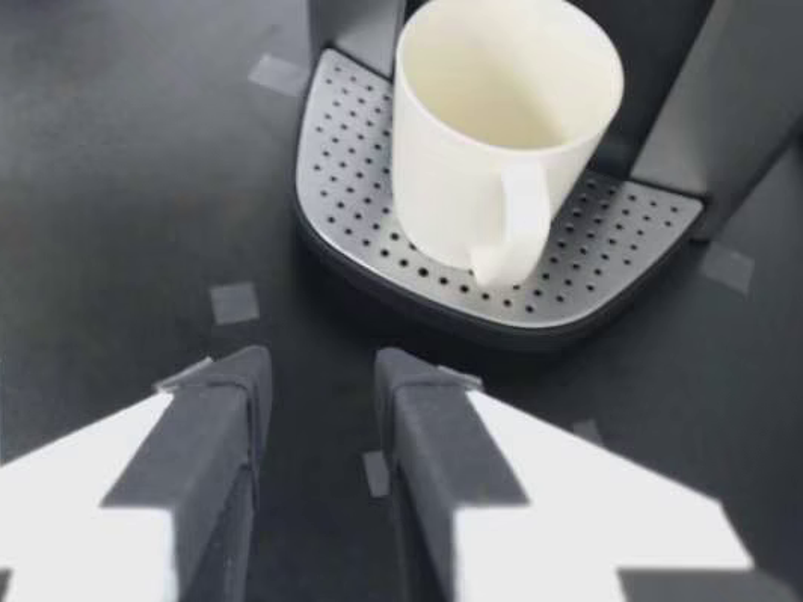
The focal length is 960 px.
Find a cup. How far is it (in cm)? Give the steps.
Location: (509, 83)
Endpoints: (394, 143), (598, 143)
Size in pixels = 598 - 394 = 204 px
True size ≈ 7.4 cm
Distance = focal length × true size / size in pixels = 960 × 7.4 / 204 = 34.8 cm
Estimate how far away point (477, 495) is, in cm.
7.2
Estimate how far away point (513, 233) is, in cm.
32.6
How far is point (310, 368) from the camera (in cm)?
41.2
